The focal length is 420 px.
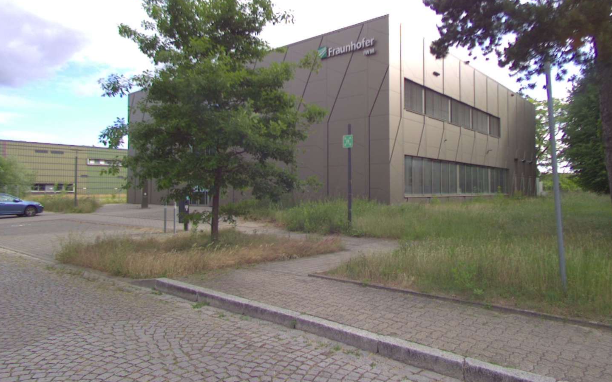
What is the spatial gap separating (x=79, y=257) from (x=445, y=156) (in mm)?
21823

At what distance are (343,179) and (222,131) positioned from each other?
47.2ft

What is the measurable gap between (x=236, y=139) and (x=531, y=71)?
7277 mm

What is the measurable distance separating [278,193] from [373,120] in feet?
42.5

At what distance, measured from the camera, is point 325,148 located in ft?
77.5

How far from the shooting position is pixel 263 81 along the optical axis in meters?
9.34

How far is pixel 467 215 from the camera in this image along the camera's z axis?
17112mm

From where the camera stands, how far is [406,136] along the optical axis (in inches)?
879

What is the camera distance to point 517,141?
38318 mm

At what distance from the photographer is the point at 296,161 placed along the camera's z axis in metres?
9.77

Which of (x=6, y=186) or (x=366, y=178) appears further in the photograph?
(x=6, y=186)

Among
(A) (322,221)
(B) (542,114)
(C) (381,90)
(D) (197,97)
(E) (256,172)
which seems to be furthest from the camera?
(B) (542,114)

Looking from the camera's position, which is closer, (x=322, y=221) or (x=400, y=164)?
(x=322, y=221)

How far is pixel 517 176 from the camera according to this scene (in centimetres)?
3864

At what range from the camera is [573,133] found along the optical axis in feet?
143

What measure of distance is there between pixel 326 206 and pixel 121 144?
1077cm

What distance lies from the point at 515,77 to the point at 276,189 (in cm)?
646

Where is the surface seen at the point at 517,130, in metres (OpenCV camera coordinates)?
(19.26, -5.35, 38.31)

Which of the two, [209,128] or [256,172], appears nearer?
[256,172]

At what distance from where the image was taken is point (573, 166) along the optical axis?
140 feet

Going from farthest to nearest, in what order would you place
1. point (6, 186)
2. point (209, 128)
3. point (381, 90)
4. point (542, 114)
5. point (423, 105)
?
point (542, 114) → point (6, 186) → point (423, 105) → point (381, 90) → point (209, 128)

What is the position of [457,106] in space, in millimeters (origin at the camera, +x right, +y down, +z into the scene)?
(10154, -5483, 28009)

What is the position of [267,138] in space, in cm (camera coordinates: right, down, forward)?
(-87, -115, 954)
